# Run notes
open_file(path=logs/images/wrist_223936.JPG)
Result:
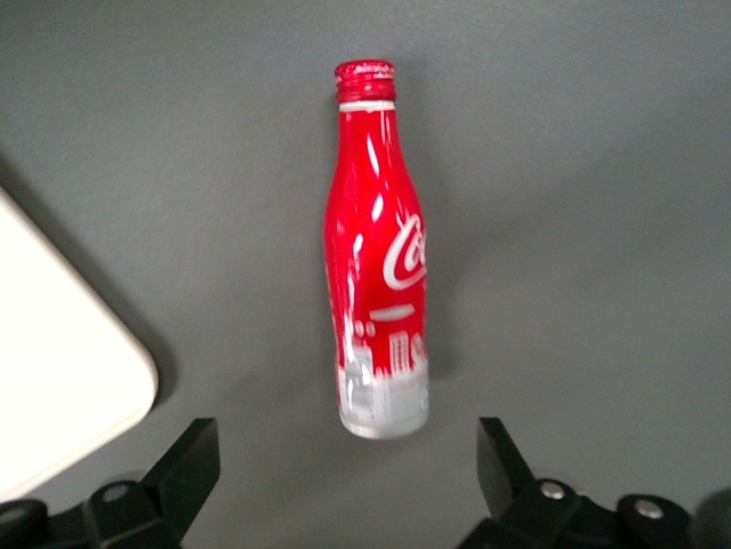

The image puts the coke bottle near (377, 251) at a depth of 192 mm.
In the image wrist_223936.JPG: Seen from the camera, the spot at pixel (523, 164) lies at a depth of 241 mm.
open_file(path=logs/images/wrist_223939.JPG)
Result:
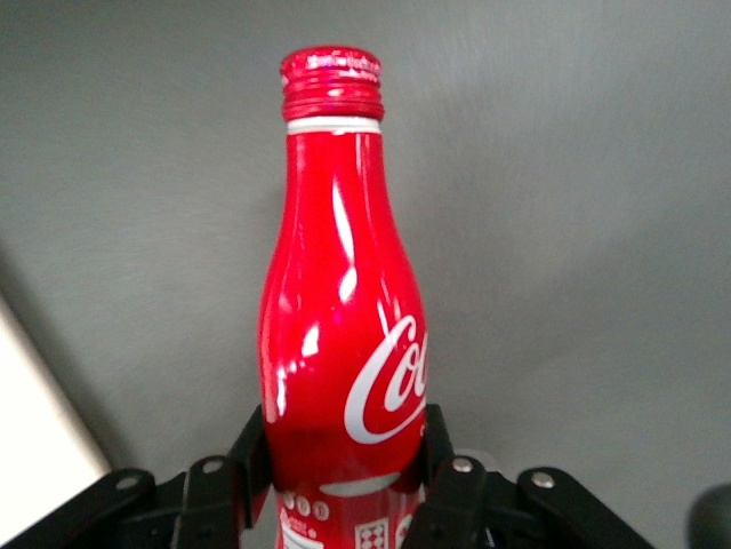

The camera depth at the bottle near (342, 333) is 108 mm.
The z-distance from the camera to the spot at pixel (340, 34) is 203 mm.
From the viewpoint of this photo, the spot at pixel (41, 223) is 209 mm away.
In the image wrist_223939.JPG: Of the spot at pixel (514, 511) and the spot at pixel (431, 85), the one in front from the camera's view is the spot at pixel (514, 511).
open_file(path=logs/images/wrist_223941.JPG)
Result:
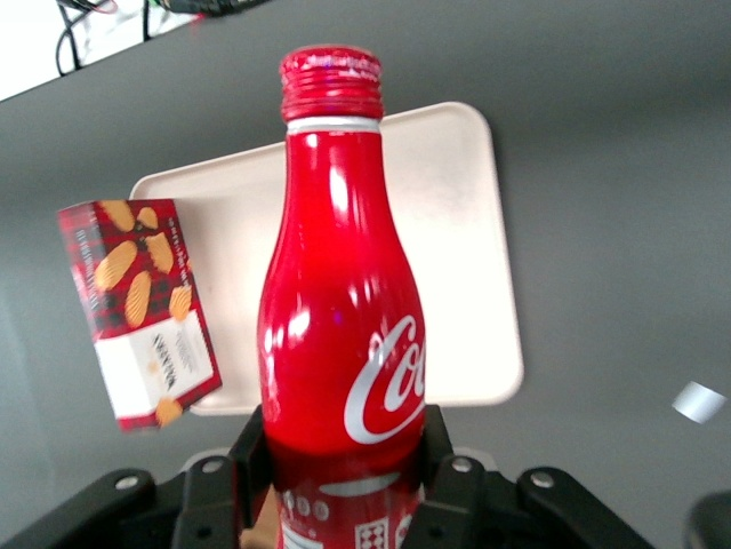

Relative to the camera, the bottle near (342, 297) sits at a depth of 111 mm.
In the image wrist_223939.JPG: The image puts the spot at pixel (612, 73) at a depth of 209 mm.
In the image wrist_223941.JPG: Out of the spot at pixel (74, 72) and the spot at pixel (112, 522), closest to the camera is the spot at pixel (112, 522).
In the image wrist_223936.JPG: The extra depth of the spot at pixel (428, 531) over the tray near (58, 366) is 47 mm.
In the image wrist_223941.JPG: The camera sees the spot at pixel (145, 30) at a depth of 437 mm.
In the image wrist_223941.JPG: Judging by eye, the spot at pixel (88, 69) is 462 mm from the camera.
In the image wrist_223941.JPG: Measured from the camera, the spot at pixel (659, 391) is 356 mm away.
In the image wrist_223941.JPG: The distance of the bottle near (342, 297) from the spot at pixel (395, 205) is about 290 mm.
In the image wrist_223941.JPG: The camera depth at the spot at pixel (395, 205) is 391 mm.
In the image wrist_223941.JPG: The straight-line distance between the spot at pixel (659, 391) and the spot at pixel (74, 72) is 645 mm.
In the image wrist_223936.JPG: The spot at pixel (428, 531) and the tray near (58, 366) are 262 mm apart.
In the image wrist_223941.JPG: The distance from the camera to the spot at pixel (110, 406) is 518 mm.
